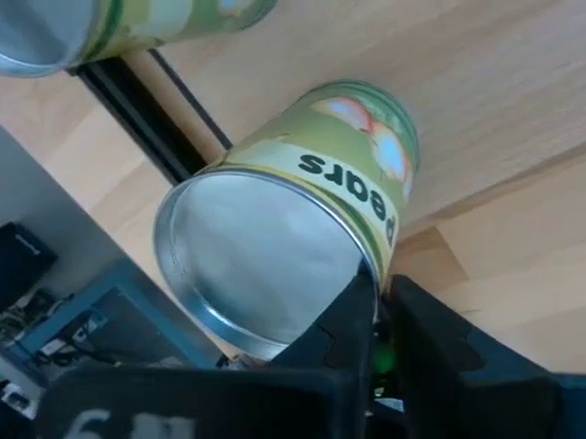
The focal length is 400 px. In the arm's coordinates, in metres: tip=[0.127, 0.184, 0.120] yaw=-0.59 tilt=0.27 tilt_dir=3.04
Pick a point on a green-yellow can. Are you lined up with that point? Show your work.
Green-yellow can: pixel (303, 232)
Where the gripper would land: (411, 176)
Error right in the image: about -0.024 m
Error up in the image: about 0.012 m (as if seen from straight overhead; perspective puts the point's pixel below the landing spot)
Image right, in the arm's axes = (cos(yaw), sin(yaw)) = (cos(-0.59), sin(-0.59)) = (0.831, -0.556)
Image up, in the arm's axes = (-sin(yaw), cos(yaw)) = (0.556, 0.831)
Move = error right * image right + error up * image up = -0.024 * (0.831, -0.556) + 0.012 * (0.556, 0.831) = (-0.013, 0.023) m
New position = tip + move = (0.127, 0.184) + (-0.013, 0.023) = (0.114, 0.207) m
Distance to move = sqrt((-0.013)^2 + 0.023^2) = 0.026 m
Lined up (within 0.02 m)? 0.026 >= 0.02, so no
